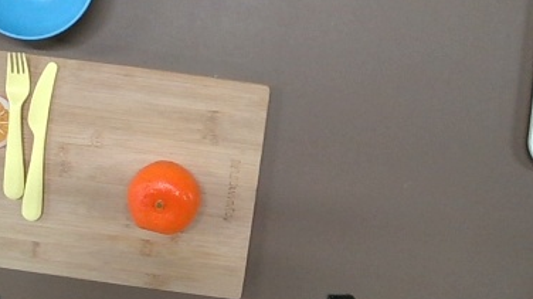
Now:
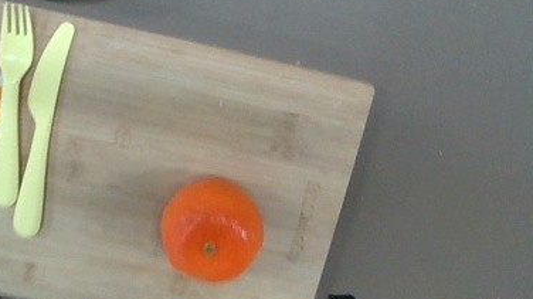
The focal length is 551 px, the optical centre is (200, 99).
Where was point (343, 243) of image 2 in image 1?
[266, 205]
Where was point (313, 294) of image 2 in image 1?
[247, 245]
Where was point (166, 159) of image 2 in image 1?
[129, 153]
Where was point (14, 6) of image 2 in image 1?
[15, 54]
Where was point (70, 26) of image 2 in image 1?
[54, 64]
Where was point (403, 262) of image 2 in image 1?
[312, 216]
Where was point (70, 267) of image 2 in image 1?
[65, 242]
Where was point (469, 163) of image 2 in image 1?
[348, 136]
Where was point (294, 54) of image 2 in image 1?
[212, 70]
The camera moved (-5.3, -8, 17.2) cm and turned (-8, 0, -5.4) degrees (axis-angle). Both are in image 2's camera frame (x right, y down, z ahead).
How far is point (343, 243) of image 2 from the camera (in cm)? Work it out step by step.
Same point in image 1: (266, 205)
Lens distortion: small
Corrected for the turn = (266, 205) rotated by (8, 0, 5.4) degrees = (258, 133)
Shift in y = 133 - 243 = -110 px
Pixels from centre = 133 - 99 = 34 px
Depth = (focal length × move down - pixels from centre × move ahead) / shift = (551 × (-8) - 34 × 17.2) / (-110) = (-4408 - 584.8) / (-110) = -4992.8 / (-110) = 45.4 cm
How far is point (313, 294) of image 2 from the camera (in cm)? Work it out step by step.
Same point in image 1: (247, 245)
Lens distortion: small
Corrected for the turn = (247, 245) rotated by (8, 0, 5.4) degrees = (236, 169)
Shift in y = 169 - 294 = -125 px
Pixels from centre = 169 - 99 = 70 px
Depth = (focal length × move down - pixels from centre × move ahead) / shift = (551 × (-8) - 70 × 17.2) / (-125) = (-4408 - 1204) / (-125) = -5612 / (-125) = 44.9 cm
